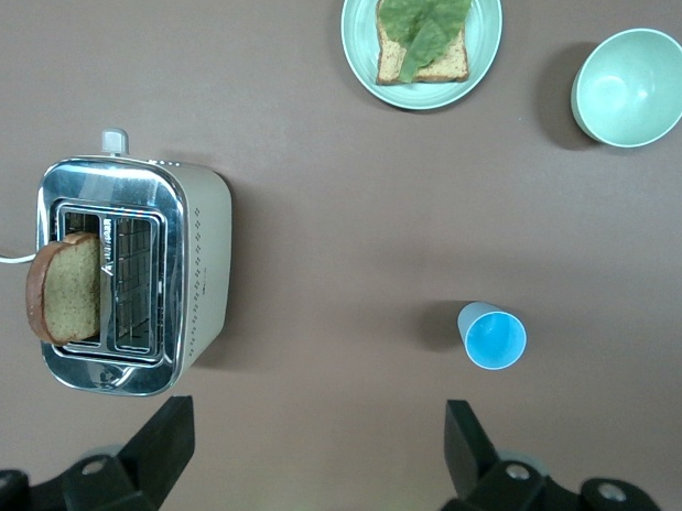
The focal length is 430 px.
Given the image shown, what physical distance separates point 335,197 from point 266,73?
0.618 feet

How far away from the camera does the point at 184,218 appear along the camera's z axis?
428 millimetres

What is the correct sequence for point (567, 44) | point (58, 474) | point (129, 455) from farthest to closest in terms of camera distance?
point (58, 474) → point (567, 44) → point (129, 455)

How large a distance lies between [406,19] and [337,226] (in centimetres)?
27.4

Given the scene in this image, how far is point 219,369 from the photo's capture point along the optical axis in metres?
0.643

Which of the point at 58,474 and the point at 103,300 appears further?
the point at 58,474

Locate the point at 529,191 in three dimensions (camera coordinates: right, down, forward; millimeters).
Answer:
(259, -89, 582)

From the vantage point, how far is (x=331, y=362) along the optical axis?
0.635 m

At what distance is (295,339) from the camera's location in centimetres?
63.1

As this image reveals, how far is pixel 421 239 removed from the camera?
59.9cm

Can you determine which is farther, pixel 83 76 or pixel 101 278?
pixel 83 76

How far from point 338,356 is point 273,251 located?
0.182 metres

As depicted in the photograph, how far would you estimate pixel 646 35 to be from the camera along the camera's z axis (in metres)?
0.503

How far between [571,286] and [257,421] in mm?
508

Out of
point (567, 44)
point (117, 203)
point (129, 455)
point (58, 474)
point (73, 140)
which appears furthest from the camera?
point (58, 474)

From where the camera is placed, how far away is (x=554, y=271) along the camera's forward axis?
59.9 centimetres

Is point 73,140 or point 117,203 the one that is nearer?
point 117,203

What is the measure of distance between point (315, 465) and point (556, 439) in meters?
0.375

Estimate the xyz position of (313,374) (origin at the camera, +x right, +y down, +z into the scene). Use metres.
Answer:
(-0.041, 0.179, 0.639)

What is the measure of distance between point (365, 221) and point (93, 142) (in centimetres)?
39.2

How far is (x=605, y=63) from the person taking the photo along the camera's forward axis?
531 millimetres

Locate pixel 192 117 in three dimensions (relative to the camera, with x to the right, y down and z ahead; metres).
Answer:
(-0.202, -0.188, 0.583)

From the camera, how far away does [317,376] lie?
2.097 ft
